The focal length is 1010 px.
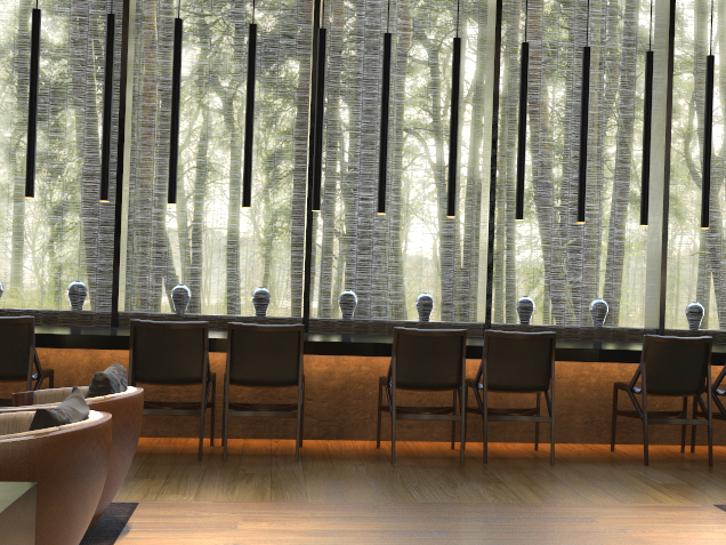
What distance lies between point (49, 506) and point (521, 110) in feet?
15.9

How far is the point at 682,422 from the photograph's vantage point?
6.41m

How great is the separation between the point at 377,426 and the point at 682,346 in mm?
2048

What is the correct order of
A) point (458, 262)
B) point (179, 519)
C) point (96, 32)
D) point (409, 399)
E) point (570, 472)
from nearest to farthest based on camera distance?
1. point (179, 519)
2. point (570, 472)
3. point (409, 399)
4. point (96, 32)
5. point (458, 262)

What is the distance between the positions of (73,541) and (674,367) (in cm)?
426

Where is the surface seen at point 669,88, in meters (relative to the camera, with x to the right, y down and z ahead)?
(2.60, -1.56, 8.46)

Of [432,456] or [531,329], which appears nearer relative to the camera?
[432,456]

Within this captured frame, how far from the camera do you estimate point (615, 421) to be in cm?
682

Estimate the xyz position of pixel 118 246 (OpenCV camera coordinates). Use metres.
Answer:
(-1.92, -0.21, 8.05)

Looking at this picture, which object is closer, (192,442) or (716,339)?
(192,442)

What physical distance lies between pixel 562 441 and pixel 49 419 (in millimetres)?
4602

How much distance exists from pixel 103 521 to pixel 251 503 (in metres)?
0.76

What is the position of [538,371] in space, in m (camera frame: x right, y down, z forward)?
(1.11, 0.63, 6.36)

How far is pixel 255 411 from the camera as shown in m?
6.18

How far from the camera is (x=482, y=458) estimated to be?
6.40m

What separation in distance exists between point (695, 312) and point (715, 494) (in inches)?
132

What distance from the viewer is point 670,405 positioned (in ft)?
23.6

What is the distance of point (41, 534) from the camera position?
126 inches

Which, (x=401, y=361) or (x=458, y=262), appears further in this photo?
(x=458, y=262)

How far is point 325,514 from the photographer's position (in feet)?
15.5

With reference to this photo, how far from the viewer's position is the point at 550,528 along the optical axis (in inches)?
180

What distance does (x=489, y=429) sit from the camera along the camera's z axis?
23.2ft

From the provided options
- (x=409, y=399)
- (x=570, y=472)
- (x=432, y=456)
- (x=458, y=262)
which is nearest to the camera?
(x=570, y=472)
